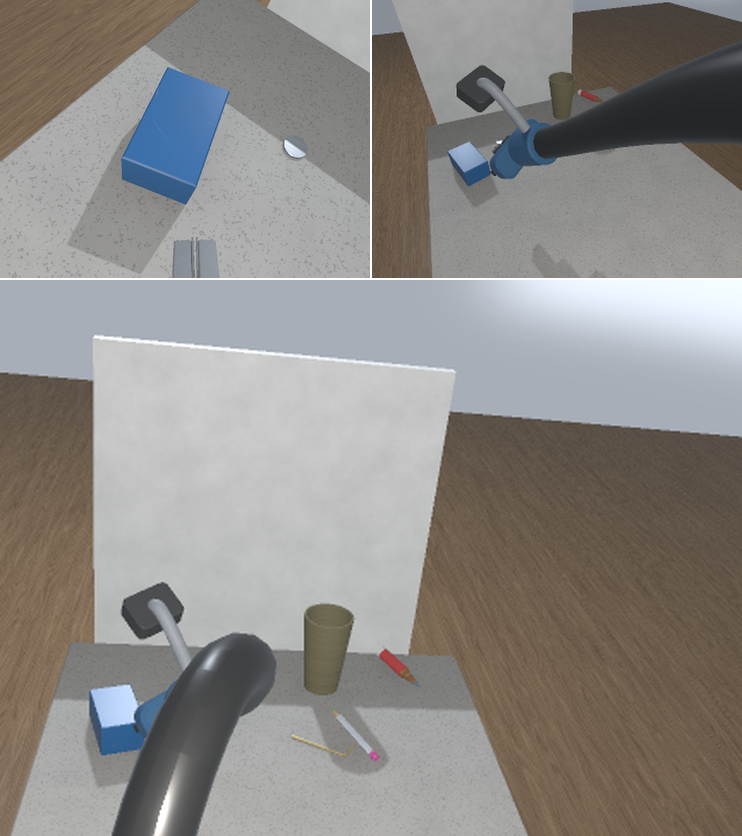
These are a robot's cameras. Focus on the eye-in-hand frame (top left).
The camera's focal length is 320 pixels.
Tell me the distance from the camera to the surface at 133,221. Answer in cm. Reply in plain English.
Estimated at 21.7 cm.
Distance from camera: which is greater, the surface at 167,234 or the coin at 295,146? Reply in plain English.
The coin at 295,146 is further.
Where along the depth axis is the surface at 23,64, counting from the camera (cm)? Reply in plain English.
The surface at 23,64 sits about 123.9 cm away.
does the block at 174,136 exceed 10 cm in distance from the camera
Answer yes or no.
yes
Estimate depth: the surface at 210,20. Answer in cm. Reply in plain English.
Roughly 32.2 cm from the viewpoint.
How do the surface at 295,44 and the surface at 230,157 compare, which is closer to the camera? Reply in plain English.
The surface at 230,157 is closer.
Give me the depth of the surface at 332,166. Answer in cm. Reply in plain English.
Somewhere near 26.5 cm.
